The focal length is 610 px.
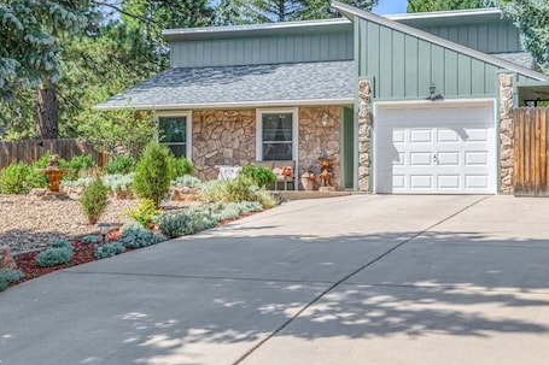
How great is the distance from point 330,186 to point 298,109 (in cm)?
219

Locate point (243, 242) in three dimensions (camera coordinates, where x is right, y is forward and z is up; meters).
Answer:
(-0.39, 7.71, -0.75)

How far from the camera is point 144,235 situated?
8045mm

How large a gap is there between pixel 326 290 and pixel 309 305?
1.40ft

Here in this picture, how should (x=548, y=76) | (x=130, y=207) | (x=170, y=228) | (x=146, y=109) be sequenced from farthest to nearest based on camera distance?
(x=146, y=109) → (x=548, y=76) → (x=130, y=207) → (x=170, y=228)

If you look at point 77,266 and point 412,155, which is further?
point 412,155

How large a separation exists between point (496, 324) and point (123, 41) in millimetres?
17973

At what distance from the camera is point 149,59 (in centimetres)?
2123

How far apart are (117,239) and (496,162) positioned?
28.5 ft

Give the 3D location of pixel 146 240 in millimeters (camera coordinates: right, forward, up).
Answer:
(-1638, 7999, -739)

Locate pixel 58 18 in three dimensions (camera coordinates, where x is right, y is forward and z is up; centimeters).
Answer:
(-213, 608, 162)

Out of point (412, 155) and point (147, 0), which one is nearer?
point (412, 155)

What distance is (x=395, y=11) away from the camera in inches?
1241

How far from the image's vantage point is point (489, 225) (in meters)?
8.37

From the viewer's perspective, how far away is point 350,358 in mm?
3613

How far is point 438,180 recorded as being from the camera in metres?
13.9

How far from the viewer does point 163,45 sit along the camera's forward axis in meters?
22.5

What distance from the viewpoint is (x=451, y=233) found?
7822 mm

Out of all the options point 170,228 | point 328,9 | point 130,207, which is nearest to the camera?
point 170,228

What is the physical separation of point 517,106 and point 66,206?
31.1ft

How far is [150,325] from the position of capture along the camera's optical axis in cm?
442

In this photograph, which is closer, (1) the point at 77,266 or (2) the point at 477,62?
(1) the point at 77,266

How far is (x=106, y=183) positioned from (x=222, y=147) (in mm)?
3982
